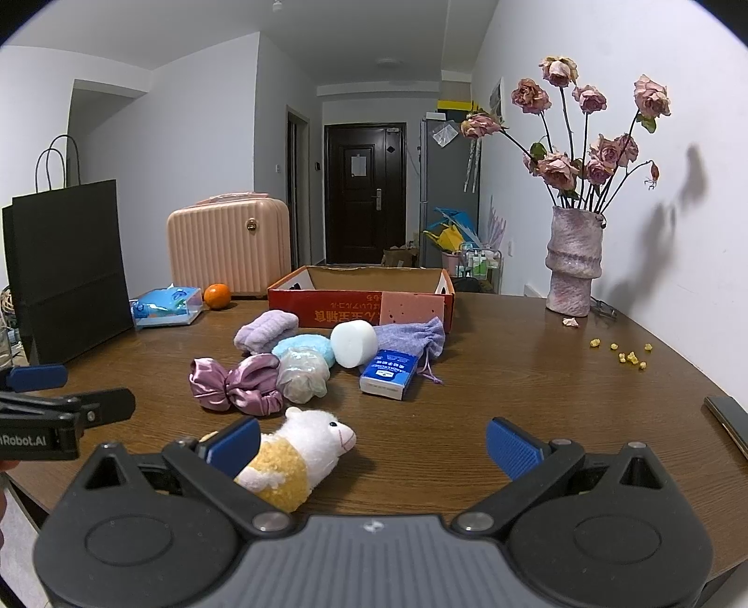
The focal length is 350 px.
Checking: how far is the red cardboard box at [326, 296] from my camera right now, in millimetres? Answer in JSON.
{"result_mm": 584}
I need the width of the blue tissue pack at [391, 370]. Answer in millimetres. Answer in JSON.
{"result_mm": 56}
